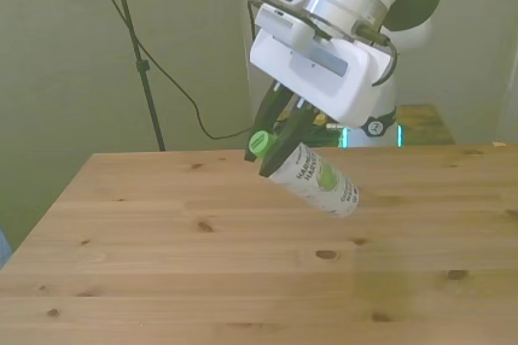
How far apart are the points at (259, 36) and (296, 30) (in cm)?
6.5
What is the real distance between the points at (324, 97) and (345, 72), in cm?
3.3
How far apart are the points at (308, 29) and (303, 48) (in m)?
0.027
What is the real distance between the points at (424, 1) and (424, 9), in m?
0.009
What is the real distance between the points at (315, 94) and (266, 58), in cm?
11.0
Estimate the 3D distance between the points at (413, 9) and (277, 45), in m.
0.175
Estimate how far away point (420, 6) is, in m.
0.575
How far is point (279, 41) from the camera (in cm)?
55.4
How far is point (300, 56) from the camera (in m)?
0.521
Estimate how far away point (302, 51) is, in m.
0.525
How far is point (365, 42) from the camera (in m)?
0.479
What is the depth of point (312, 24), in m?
0.499
